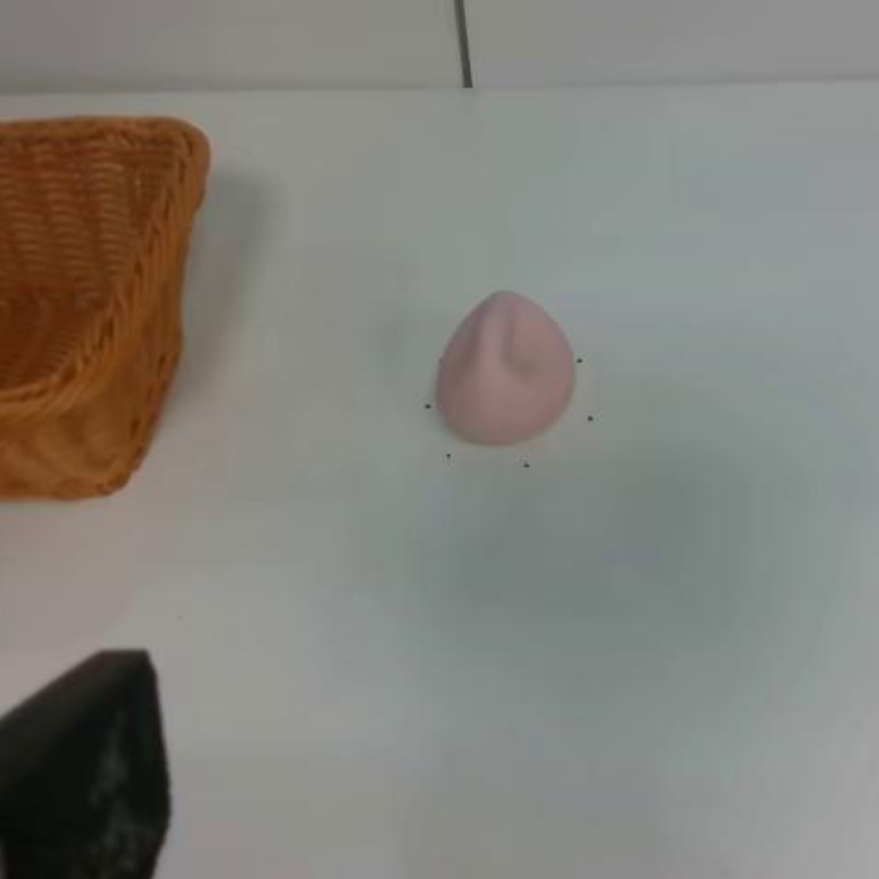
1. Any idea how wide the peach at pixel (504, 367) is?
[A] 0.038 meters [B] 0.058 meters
B
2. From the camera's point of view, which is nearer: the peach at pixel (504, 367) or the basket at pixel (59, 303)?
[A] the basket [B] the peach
B
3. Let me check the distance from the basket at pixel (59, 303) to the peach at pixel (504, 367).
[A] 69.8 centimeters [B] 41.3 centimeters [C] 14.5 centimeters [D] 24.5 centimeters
D
